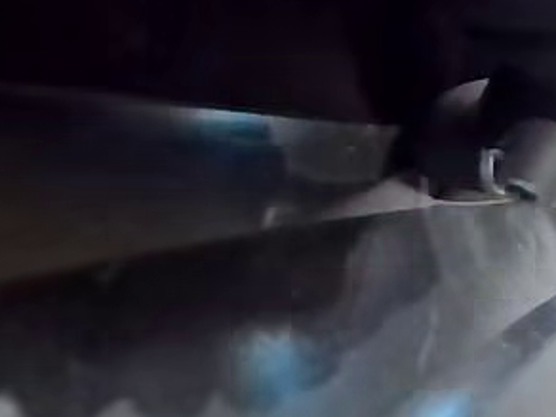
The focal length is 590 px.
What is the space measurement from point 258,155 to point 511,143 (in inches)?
1.80

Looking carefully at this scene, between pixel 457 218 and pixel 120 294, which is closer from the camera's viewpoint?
pixel 120 294

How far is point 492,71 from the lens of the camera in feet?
0.266

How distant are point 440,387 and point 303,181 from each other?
1.38 inches

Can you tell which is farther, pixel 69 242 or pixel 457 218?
pixel 457 218

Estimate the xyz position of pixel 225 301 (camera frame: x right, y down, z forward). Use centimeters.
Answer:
(-0.6, 1.0, 6.2)

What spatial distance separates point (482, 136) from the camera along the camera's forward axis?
0.111 m

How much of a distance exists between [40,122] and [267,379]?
34mm

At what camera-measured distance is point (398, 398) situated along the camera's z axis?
77mm

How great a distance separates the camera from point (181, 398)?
6.1 cm

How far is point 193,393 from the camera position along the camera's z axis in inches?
2.41

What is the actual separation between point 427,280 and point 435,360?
0.013 metres

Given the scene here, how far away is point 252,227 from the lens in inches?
2.61

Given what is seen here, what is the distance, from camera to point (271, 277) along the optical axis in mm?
66

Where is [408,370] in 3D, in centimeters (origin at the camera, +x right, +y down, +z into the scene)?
(1.8, 2.2, 8.3)

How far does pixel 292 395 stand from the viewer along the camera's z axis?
63 mm

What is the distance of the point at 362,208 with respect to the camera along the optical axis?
9.8 cm

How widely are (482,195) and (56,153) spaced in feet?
0.284

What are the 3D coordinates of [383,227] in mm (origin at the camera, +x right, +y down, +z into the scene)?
(17, 3, 98)

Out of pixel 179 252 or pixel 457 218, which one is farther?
pixel 457 218
